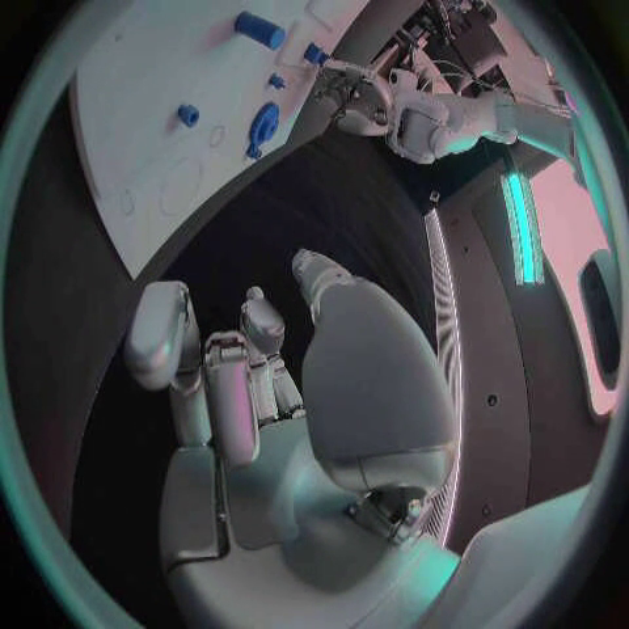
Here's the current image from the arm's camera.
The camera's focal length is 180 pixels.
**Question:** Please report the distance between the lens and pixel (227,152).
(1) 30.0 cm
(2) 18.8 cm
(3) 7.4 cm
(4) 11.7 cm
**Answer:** 2

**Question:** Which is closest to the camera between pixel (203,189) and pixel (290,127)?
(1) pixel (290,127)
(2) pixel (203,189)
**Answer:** 2

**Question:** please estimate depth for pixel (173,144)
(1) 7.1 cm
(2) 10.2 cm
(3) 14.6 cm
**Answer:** 2

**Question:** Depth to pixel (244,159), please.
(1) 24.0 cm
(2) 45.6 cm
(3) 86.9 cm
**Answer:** 1

